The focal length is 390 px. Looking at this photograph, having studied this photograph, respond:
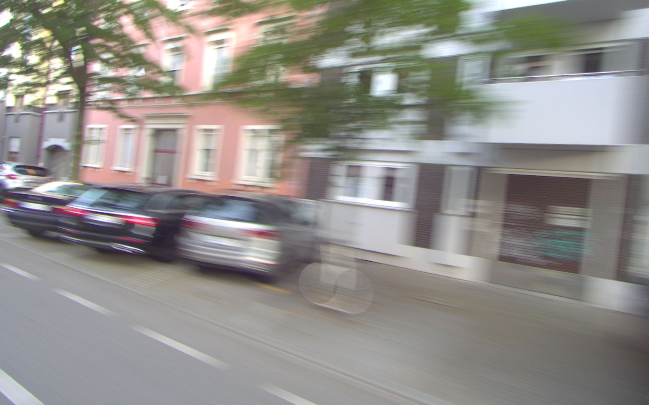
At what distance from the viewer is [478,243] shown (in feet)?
31.4

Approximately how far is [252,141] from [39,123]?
19055 mm

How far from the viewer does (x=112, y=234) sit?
7.18 meters

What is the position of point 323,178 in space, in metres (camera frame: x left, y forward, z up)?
(0.01, 12.41, 0.73)

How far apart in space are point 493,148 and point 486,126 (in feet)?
15.8

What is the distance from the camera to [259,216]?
22.3ft

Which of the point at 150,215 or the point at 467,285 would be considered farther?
the point at 467,285

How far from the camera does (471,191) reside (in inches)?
384

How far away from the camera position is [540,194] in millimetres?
8942

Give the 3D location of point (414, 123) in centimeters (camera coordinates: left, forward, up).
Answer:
(-141, 603, 118)

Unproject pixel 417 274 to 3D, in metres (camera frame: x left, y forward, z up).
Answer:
(-2.41, 9.98, -1.80)

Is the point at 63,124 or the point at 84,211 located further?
the point at 63,124

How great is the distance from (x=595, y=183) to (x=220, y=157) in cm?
1215

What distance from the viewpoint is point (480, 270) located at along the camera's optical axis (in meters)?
9.51

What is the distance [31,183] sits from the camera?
1593cm

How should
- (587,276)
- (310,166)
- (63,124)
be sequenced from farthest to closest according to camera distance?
(63,124) > (310,166) > (587,276)

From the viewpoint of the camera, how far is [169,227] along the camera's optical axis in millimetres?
7601

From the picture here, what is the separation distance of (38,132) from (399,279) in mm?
26479

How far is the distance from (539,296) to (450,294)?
7.84ft

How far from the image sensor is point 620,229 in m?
7.91

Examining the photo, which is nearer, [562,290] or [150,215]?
[150,215]

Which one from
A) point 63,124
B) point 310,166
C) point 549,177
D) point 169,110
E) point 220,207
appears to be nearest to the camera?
point 220,207

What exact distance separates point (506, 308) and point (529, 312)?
40 centimetres
